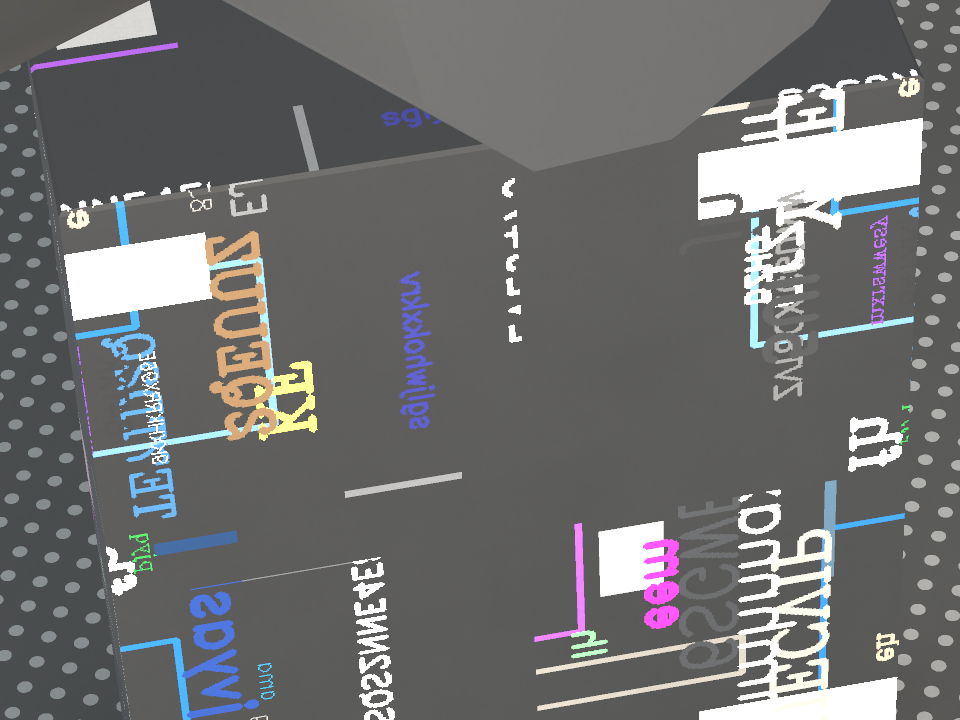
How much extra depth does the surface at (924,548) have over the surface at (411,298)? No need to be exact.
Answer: 0.18 meters
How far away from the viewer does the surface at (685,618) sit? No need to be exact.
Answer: 0.87 meters
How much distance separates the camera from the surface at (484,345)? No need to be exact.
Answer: 0.81 meters
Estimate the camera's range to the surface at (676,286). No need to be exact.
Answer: 0.81 meters
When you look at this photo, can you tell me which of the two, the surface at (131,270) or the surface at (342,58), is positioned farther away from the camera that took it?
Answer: the surface at (131,270)
